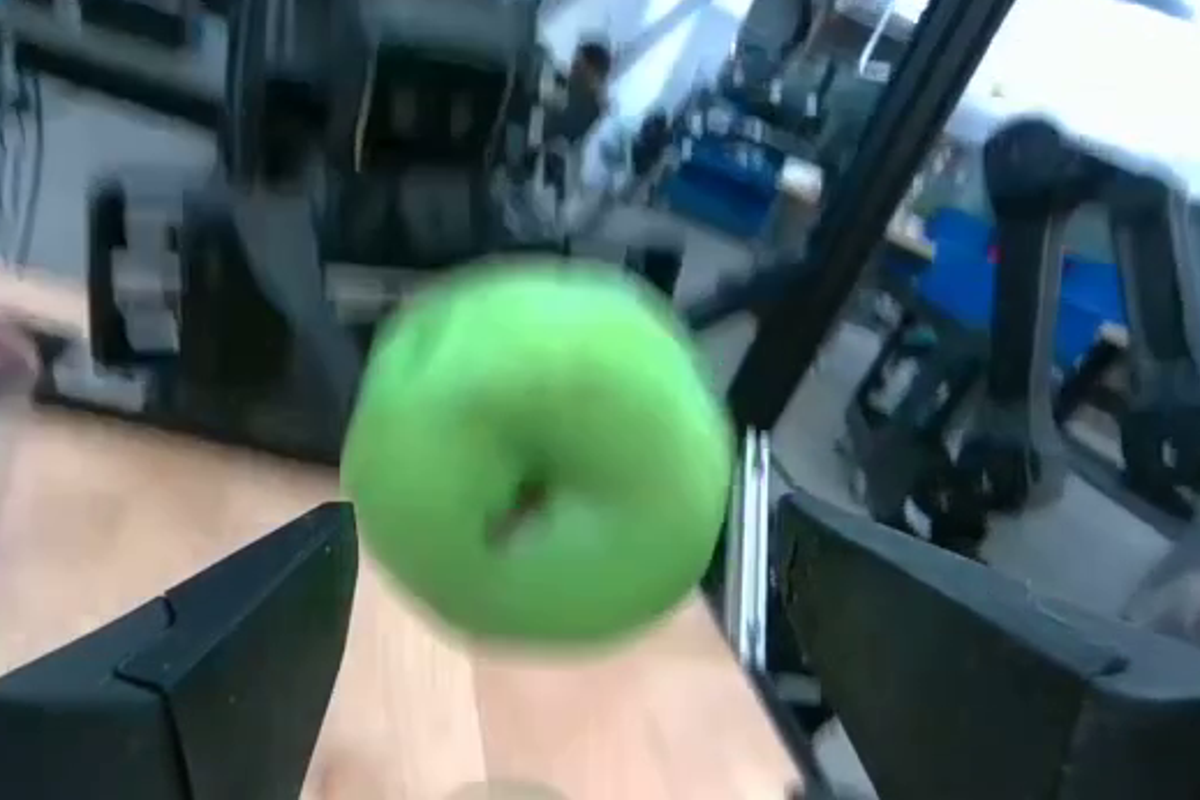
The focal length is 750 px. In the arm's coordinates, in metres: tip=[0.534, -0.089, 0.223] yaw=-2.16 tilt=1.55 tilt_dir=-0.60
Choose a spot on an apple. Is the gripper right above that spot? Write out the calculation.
Apple: at (537, 465)
Going straight down, the gripper lands: below the image
Offset right in the image ≈ -0.003 m
Offset up in the image ≈ 0.017 m
Image right, in the arm's axes = (cos(yaw), sin(yaw)) = (cos(-2.16), sin(-2.16)) = (-0.556, -0.831)
Image up, in the arm's axes = (-sin(yaw), cos(yaw)) = (0.831, -0.556)
Move = offset right * image right + offset up * image up = -0.003 * (-0.556, -0.831) + 0.017 * (0.831, -0.556) = (0.016, -0.007) m
New position = tip + move = (0.534, -0.089) + (0.016, -0.007) = (0.550, -0.096) m
Distance to move = sqrt(0.016^2 + (-0.007)^2) = 0.017 m
Lined up (within 0.02 m)? 0.017 < 0.02, so yes
